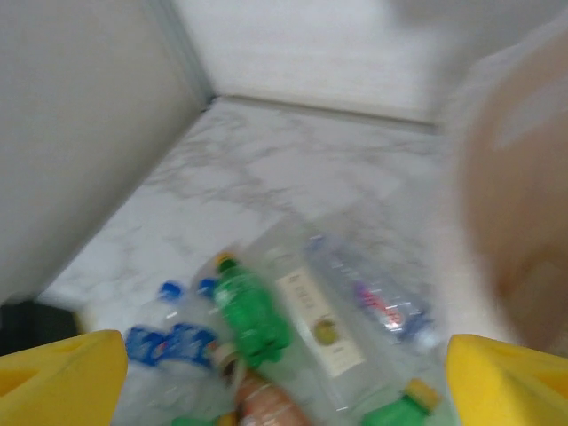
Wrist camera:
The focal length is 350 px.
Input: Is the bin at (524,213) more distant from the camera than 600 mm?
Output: no
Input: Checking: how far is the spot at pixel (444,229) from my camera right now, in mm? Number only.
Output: 125
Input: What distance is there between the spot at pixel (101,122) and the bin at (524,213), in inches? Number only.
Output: 26.4
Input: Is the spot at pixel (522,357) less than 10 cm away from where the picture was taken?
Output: yes
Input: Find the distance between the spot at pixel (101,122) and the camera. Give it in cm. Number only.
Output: 64.6
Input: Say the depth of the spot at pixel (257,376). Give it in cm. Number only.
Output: 36.4
